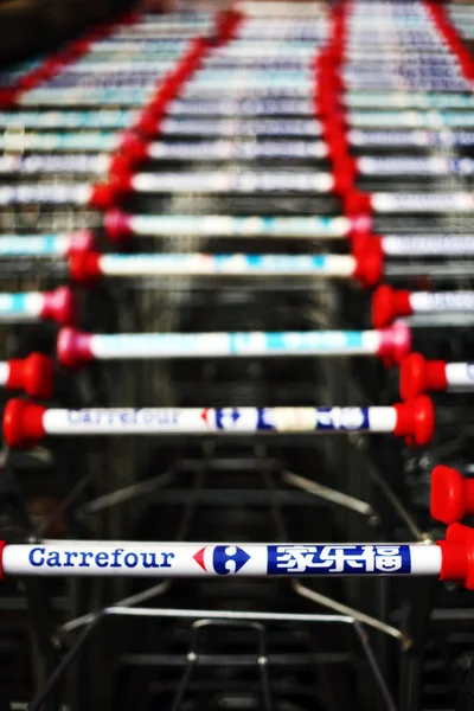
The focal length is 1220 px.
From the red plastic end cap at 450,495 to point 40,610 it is 0.51 m.
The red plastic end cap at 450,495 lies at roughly 1.21 m from the camera.
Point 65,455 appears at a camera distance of 1.56 m.
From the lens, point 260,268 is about 1.61 m away.
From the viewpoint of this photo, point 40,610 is 1.42 m away.
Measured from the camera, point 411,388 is 1.41 m away.
